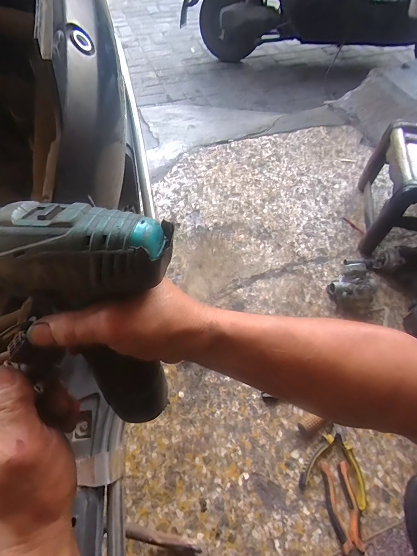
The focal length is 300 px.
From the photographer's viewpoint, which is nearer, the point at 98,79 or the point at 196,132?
the point at 98,79

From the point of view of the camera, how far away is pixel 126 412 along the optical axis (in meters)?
0.271

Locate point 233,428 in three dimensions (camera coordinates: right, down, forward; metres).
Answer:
(0.053, 0.315, 0.631)

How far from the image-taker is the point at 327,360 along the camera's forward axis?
0.232 m

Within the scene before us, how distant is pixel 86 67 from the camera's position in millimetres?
339

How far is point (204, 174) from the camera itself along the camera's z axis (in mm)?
1069

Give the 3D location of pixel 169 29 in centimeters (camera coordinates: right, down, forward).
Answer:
(-26.6, -170.9, 206.7)

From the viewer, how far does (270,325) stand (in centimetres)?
23.6

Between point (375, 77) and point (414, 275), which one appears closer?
point (414, 275)

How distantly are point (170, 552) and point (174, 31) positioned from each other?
2.643 meters

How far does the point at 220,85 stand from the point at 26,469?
6.676 ft

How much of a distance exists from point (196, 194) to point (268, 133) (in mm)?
454

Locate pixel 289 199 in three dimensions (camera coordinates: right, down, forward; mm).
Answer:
(271, -261, 1003)

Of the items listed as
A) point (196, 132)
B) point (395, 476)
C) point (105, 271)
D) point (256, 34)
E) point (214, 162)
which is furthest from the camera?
point (256, 34)

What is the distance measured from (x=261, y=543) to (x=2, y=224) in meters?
0.646

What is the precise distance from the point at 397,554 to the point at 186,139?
130.7 centimetres

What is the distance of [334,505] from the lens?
0.553m

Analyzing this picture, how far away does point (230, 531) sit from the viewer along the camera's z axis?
0.535m

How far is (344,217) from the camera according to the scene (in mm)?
975

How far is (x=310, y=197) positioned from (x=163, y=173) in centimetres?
51.6

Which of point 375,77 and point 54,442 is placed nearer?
point 54,442

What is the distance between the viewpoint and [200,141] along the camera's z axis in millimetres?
1183

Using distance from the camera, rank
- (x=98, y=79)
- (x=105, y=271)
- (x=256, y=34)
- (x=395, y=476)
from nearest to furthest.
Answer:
(x=105, y=271)
(x=98, y=79)
(x=395, y=476)
(x=256, y=34)
